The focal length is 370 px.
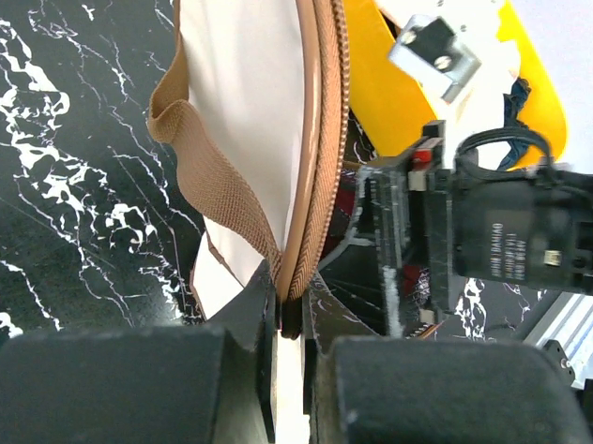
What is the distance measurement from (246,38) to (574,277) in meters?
0.163

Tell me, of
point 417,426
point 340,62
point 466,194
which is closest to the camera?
point 417,426

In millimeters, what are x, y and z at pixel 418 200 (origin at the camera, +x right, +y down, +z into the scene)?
(59, -10, 177)

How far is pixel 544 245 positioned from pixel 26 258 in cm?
35.3

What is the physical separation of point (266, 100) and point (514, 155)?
1.542 ft

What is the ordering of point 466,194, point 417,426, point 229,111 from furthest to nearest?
point 466,194 → point 229,111 → point 417,426

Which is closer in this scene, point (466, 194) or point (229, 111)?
point (229, 111)

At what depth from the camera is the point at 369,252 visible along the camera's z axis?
7.49 inches

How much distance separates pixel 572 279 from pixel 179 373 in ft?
0.583

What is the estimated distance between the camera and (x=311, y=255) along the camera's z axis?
0.094 m

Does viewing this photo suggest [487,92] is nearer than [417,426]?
No

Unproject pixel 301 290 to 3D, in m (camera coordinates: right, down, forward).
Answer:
(0.001, 0.019, 0.101)

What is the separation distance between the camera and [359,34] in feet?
1.232

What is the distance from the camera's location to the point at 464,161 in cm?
17.8

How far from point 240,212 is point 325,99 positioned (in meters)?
0.049

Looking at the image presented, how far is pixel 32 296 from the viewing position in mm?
289

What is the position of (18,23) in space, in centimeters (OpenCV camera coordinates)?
(-24.3, -17.4, 31.9)

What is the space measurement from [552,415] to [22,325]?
35.3 centimetres

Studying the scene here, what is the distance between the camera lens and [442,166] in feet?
0.556

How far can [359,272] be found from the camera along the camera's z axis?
199 mm

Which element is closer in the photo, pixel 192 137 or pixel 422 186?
pixel 192 137

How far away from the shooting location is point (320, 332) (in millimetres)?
78

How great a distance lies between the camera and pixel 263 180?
0.110 meters
